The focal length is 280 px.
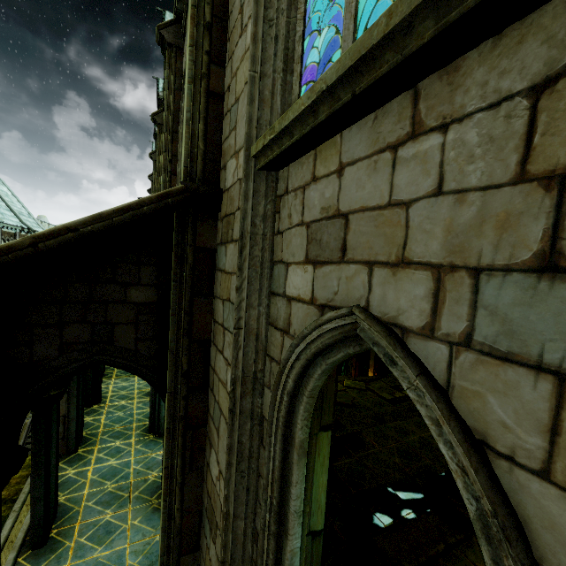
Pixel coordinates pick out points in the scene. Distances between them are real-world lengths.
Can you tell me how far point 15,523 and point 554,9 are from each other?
10.7 meters

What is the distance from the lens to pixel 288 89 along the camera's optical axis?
3.02 meters

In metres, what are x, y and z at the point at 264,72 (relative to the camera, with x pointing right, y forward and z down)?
(-0.20, 3.07, -2.29)

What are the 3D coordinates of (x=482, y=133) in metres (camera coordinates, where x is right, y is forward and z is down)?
(0.86, 1.22, -0.65)

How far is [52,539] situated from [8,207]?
1391 inches

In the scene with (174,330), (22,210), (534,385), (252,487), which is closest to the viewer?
(534,385)

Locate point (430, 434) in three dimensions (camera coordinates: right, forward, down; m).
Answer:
(5.91, 11.35, 6.08)

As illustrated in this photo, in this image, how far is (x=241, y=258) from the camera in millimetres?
3168

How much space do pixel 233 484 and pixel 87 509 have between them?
6055 mm

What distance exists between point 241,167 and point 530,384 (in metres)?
3.07

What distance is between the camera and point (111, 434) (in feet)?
31.3

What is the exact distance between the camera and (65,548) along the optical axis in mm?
5777

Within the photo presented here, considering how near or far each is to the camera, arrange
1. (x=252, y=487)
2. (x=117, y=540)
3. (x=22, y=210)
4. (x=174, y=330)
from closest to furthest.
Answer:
(x=252, y=487), (x=174, y=330), (x=117, y=540), (x=22, y=210)

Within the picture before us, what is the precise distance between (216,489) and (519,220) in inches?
171

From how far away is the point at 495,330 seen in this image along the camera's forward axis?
1.15 m

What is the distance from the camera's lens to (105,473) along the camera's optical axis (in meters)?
7.83

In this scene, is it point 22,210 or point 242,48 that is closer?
point 242,48

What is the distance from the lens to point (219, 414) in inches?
147

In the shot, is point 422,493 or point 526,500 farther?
point 422,493

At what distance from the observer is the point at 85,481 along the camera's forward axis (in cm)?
751

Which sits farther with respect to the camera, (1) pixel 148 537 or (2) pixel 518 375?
(1) pixel 148 537

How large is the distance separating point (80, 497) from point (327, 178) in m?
9.44

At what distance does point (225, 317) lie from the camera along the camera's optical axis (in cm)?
359
